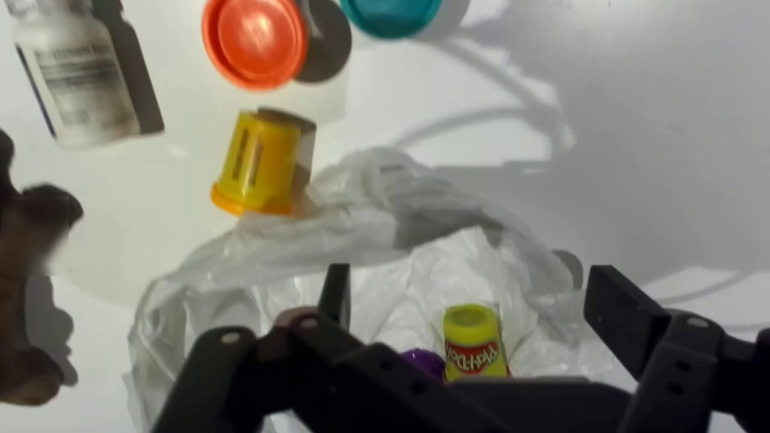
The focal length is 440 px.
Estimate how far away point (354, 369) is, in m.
0.090
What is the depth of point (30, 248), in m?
0.312
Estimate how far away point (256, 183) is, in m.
0.260
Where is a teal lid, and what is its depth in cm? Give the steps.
Pixel: (391, 18)
Edge pixels: (349, 19), (432, 19)
Apparent size = 432 - 349 = 83 px
True size: about 3.9 cm
Distance = focal length * true size / apparent size = 440 * 3.9 / 83 = 20.7 cm
